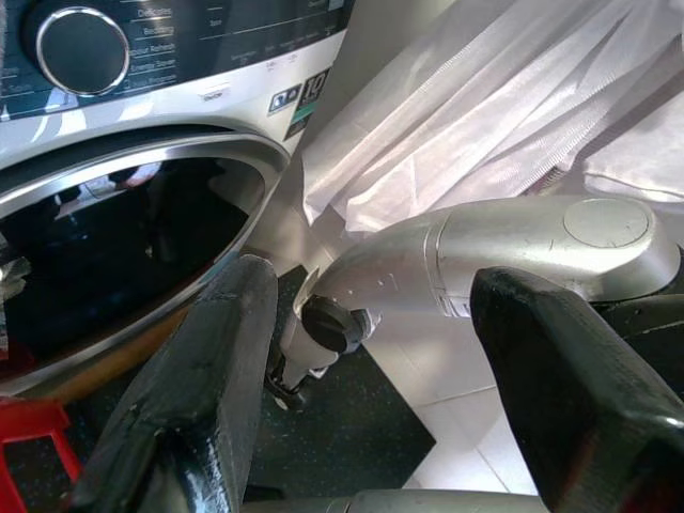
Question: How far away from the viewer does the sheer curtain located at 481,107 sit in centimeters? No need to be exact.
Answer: 46 cm

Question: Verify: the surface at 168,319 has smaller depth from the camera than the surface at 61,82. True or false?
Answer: false

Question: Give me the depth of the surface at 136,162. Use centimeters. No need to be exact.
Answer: 35 cm

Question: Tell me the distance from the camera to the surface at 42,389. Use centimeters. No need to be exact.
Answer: 58 cm

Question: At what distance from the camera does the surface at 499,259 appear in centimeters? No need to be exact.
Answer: 31 cm

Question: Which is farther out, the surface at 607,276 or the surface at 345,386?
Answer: the surface at 345,386

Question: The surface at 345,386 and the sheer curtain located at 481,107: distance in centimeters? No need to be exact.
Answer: 72 cm

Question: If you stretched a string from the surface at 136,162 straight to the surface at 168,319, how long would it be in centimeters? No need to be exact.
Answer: 40 cm

